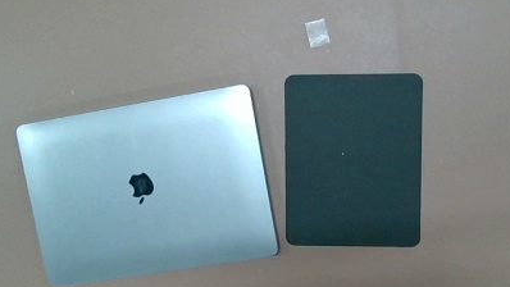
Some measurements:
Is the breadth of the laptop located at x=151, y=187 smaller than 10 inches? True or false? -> True
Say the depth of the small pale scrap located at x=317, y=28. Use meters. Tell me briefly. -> The z-distance from the camera to the small pale scrap located at x=317, y=28 is 0.585 meters.
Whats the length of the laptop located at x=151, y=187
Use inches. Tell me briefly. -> The true length of the laptop located at x=151, y=187, not its pixel size, is 11.9 inches.
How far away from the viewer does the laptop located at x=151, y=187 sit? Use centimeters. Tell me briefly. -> Measured from the camera, the laptop located at x=151, y=187 is 60.8 centimeters away.
